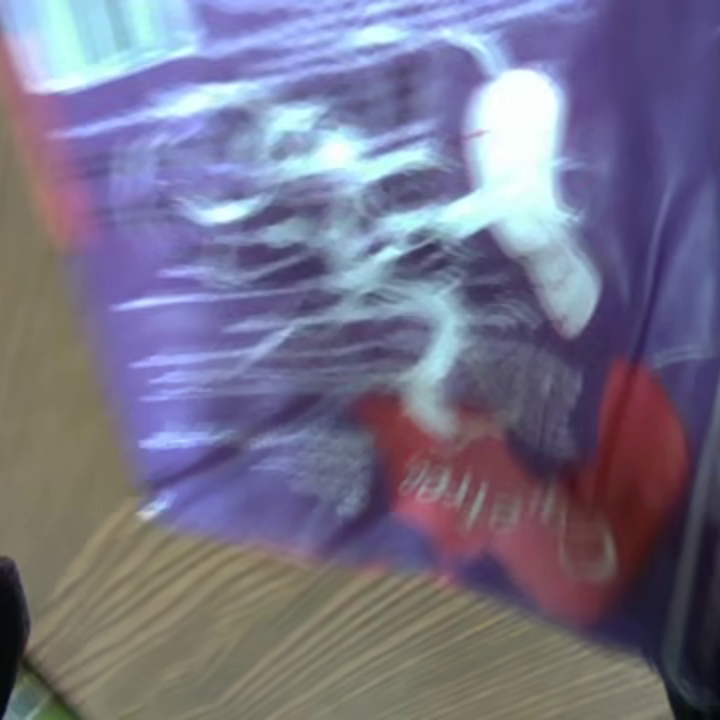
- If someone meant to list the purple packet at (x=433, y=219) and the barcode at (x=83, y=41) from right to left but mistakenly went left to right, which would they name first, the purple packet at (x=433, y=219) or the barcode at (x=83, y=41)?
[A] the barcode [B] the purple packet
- [A] the barcode
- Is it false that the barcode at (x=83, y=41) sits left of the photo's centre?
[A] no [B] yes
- [A] no
